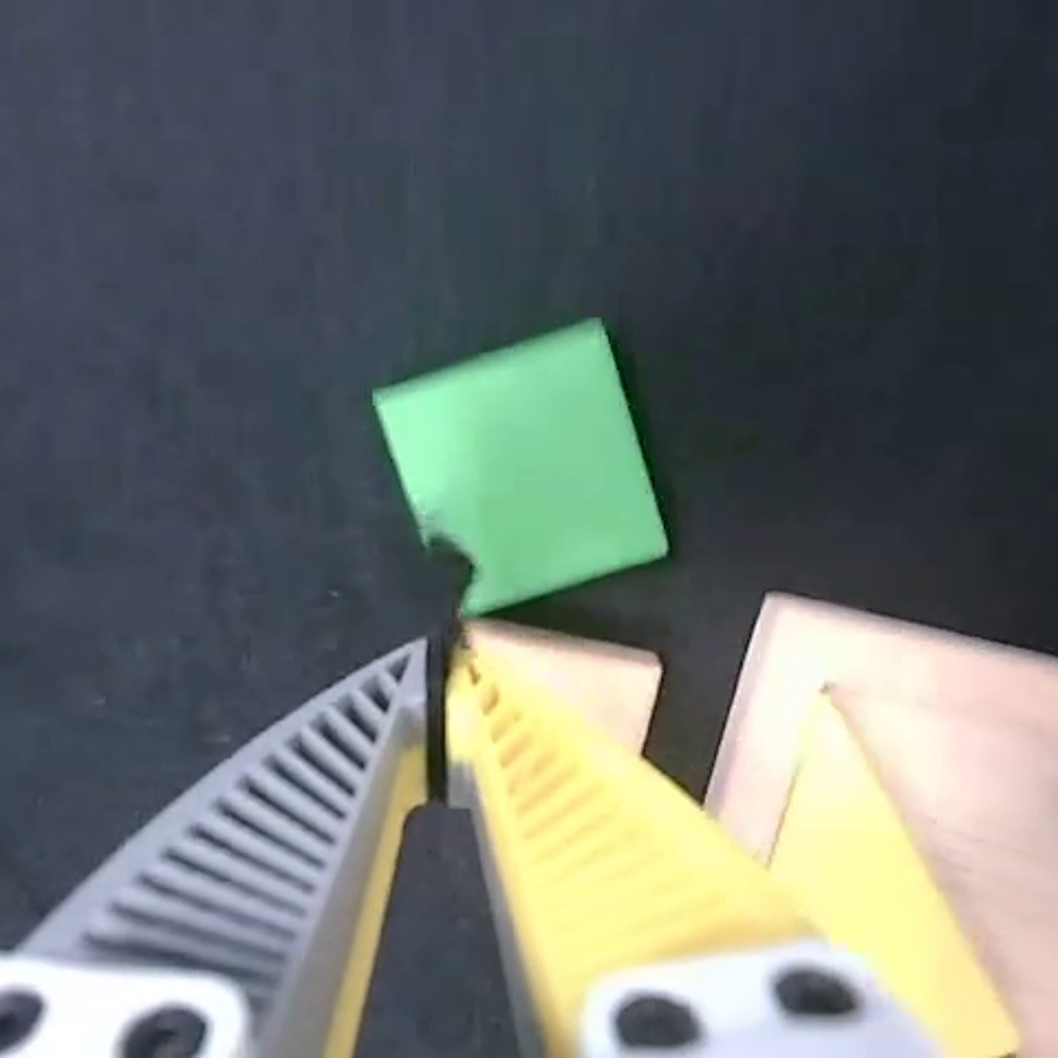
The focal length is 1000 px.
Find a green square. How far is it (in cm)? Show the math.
Location: (516, 450)
Endpoints: (486, 356), (559, 587)
Span in pixels = sqrt((559 - 486)^2 + (587 - 356)^2) = 242 px
True span ≈ 3.5 cm
Depth = focal length * true span / span in pixels = 1000 * 3.5 / 242 = 14.5 cm
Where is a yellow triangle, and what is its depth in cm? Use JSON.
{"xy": [862, 887], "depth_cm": 15.6}
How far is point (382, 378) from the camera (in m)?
0.149
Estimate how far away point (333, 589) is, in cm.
15.3
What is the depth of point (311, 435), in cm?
15.0
